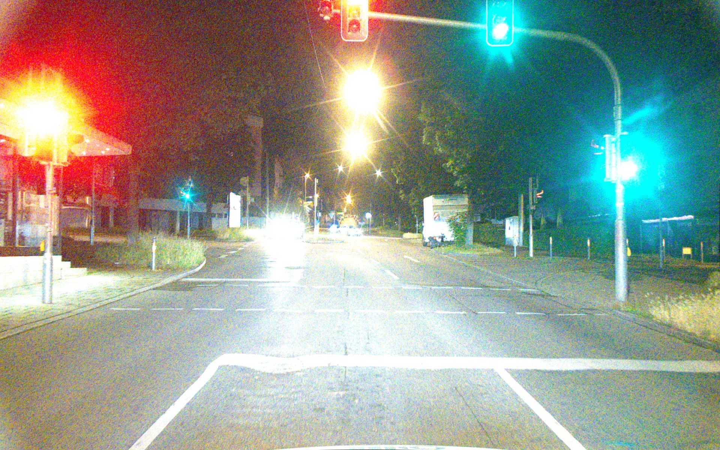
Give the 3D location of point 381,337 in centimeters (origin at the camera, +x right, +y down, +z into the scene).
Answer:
(21, 147, 807)

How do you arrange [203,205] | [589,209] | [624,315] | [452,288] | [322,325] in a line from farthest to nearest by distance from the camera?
[203,205], [589,209], [452,288], [624,315], [322,325]

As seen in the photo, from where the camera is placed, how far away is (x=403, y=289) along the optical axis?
13.9m

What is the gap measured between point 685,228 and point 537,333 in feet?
98.7

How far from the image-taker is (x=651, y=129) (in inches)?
1482

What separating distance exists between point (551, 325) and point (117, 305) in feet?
24.8

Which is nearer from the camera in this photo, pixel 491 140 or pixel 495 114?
pixel 495 114

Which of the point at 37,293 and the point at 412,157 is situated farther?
the point at 412,157

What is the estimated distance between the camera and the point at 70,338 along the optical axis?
784 cm

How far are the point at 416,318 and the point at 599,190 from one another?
39879 millimetres

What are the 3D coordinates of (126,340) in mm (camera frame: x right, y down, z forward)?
(-3023, 1437, 7662)

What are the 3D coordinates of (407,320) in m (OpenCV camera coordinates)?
(0.66, 1.48, 9.49)

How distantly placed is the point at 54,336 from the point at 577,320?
25.4 feet

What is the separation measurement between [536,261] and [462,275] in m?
6.73

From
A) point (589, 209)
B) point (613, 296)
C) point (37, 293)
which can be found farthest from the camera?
point (589, 209)

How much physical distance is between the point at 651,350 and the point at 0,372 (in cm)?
733

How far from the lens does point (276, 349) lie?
717cm

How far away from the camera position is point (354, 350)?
7124mm

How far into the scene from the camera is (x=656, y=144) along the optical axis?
122 ft

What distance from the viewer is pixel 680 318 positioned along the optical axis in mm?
9028

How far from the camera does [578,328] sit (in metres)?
8.93

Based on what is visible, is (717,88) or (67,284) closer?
(67,284)

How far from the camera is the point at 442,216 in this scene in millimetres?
34777
